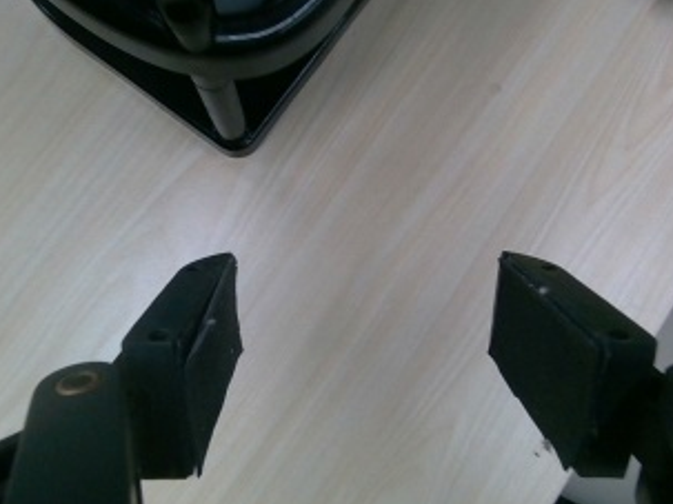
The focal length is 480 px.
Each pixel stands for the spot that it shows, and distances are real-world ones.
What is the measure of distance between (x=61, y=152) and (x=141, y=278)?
7.7 cm

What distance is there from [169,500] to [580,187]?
0.276m

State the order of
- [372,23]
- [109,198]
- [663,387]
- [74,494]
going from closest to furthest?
[74,494]
[663,387]
[109,198]
[372,23]

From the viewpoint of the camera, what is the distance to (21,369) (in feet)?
0.770

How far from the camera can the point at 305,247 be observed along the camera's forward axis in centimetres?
25.4

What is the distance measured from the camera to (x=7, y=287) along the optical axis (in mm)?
236

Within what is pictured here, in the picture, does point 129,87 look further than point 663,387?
Yes

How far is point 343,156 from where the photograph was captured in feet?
0.850

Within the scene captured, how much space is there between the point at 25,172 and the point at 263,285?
0.134 m

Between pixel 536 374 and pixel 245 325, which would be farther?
pixel 245 325

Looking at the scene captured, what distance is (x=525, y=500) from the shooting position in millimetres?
259

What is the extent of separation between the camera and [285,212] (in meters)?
0.254

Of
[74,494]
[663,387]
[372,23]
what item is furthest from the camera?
[372,23]

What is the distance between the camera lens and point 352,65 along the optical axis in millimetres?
263

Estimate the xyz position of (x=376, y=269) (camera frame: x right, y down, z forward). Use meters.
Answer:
(0.021, 0.010, 0.258)

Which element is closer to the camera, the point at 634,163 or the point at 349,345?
the point at 349,345

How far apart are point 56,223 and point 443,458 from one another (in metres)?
0.236

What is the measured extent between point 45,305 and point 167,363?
0.210 m

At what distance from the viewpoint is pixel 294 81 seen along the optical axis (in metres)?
0.247

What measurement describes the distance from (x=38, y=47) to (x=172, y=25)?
158mm

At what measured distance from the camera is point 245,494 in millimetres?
244

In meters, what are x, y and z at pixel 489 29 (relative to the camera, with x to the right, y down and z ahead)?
(0.085, -0.124, 0.272)

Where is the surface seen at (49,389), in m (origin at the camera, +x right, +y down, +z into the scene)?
(-0.039, 0.019, 0.063)
